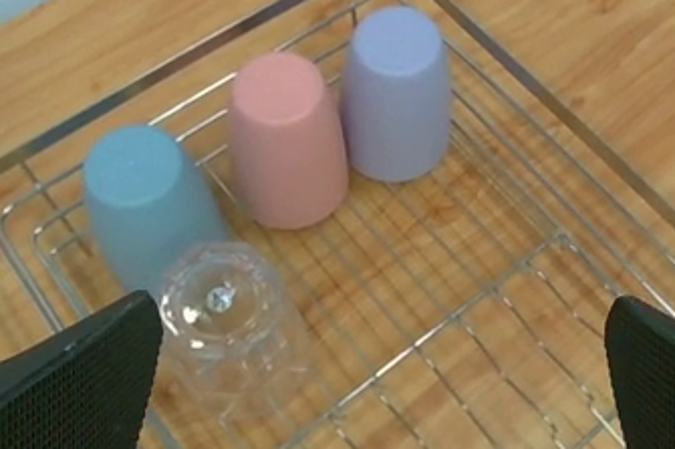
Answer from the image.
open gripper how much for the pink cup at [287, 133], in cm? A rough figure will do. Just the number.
6
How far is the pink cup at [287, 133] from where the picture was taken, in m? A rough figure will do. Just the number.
0.44
